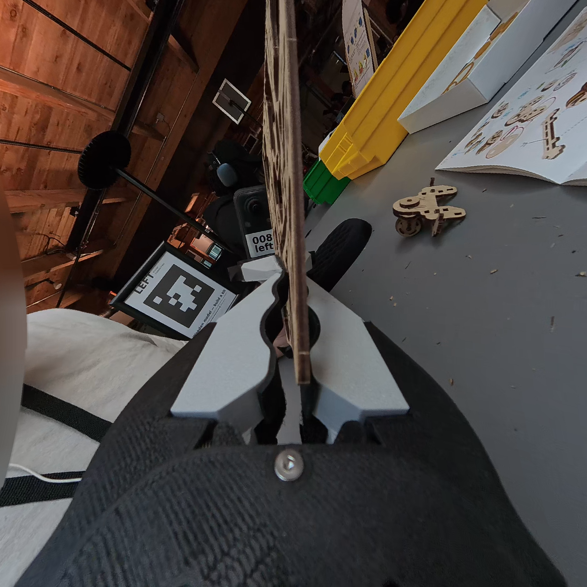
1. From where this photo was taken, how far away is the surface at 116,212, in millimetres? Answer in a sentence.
The distance from the camera to the surface at 116,212 is 4807mm.
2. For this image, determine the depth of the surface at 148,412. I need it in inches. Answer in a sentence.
The distance from the camera to the surface at 148,412 is 2.5in.
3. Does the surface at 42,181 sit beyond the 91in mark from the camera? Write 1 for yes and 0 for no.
1
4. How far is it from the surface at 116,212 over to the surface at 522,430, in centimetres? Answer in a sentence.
Between the surface at 116,212 and the surface at 522,430, the distance is 612.2cm.
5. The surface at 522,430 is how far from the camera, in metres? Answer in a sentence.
Relative to the camera, the surface at 522,430 sits at a depth of 0.085m.
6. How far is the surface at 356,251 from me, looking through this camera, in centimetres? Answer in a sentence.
The distance from the camera to the surface at 356,251 is 29.8cm.
